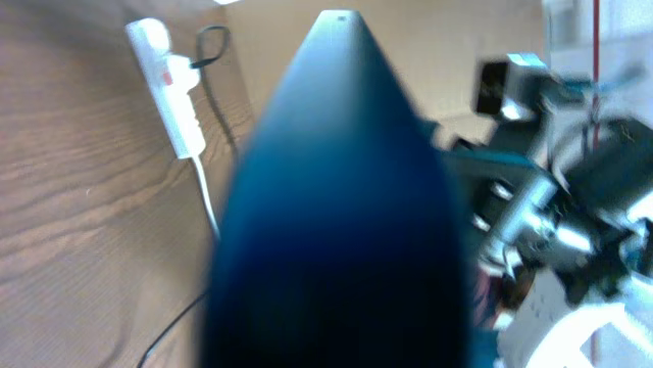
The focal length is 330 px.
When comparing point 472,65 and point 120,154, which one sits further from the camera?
point 472,65

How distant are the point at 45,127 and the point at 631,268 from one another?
1.705 ft

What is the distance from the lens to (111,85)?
16.36 inches

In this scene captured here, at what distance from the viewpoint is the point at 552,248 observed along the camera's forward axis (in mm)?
243

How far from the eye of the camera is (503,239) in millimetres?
184

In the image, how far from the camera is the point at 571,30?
102.00 inches

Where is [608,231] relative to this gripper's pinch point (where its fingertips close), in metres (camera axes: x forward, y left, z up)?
(0.147, -0.207, -0.001)

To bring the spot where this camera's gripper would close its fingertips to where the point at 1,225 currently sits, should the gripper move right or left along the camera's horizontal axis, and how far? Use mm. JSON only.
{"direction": "left", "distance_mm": 262}

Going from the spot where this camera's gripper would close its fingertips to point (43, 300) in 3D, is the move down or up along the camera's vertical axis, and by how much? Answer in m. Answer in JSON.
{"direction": "down", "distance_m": 0.066}

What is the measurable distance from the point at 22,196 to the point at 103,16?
0.27 m

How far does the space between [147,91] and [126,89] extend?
4.7 centimetres

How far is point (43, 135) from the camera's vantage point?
12.28 inches

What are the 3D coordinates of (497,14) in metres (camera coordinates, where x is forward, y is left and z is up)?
(0.788, -0.403, 0.406)

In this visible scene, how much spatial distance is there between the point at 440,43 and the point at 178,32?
0.60 meters

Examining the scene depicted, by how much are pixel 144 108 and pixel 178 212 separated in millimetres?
157

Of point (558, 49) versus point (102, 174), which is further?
point (558, 49)

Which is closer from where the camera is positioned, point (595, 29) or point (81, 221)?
point (81, 221)

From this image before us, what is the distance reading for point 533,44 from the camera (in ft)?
2.62

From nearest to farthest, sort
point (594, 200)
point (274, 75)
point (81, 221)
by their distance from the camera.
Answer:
1. point (594, 200)
2. point (81, 221)
3. point (274, 75)

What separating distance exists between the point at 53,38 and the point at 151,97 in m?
0.15

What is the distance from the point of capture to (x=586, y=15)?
2498mm

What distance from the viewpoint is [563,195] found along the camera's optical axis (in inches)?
9.76

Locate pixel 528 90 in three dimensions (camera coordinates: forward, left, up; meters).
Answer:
(0.218, -0.131, 0.062)

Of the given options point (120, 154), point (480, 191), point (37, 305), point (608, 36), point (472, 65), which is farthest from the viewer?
point (608, 36)

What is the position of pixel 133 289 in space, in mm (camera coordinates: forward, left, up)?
(386, 230, -123)

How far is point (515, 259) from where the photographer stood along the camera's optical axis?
0.25 meters

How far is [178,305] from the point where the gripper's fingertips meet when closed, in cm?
44.5
